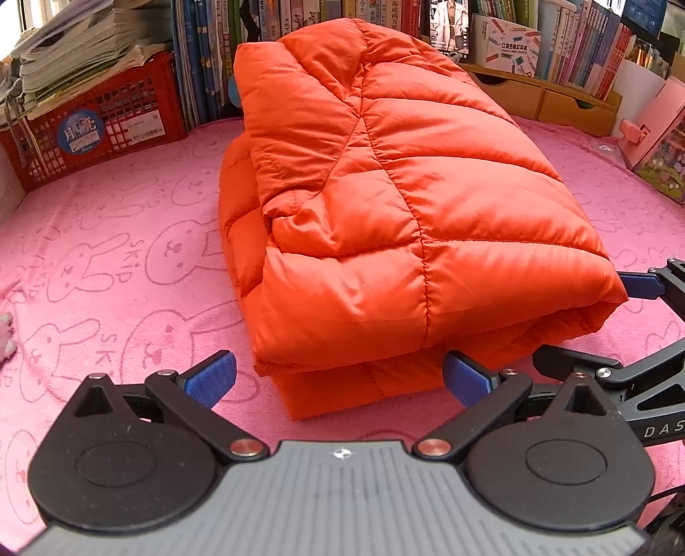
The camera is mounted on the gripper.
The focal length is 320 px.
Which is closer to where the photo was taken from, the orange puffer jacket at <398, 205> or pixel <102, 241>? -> the orange puffer jacket at <398, 205>
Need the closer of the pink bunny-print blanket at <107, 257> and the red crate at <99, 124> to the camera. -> the pink bunny-print blanket
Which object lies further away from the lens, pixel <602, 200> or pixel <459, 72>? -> pixel <602, 200>
